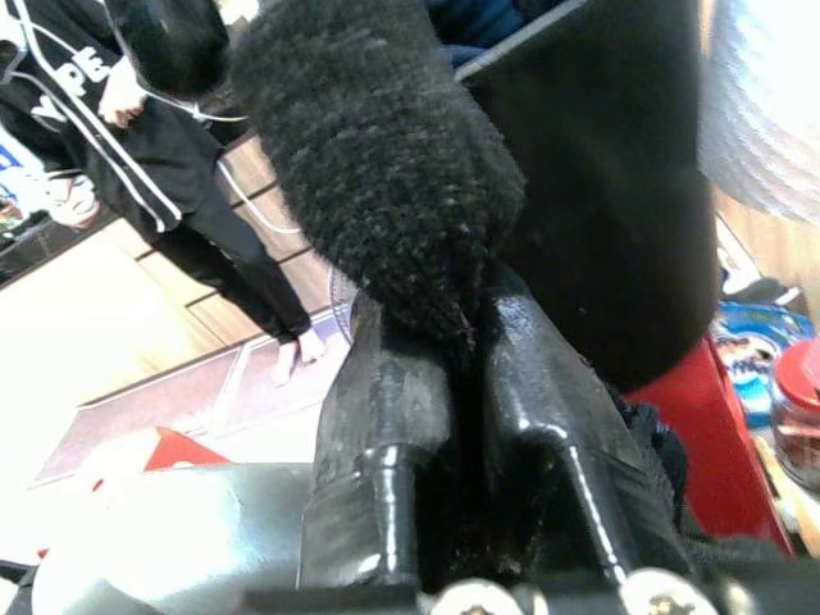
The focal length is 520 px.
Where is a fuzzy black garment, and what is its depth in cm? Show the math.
Location: (402, 182)
Edges: (297, 219), (479, 110)
Apparent size = √((479 - 297)² + (219 - 110)²) = 212 px
Real size ≈ 2.6 cm
Distance = focal length × real size / apparent size = 520 × 2.6 / 212 = 6.4 cm
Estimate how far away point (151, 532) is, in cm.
23.6
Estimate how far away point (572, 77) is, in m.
0.224
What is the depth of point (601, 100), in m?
0.233
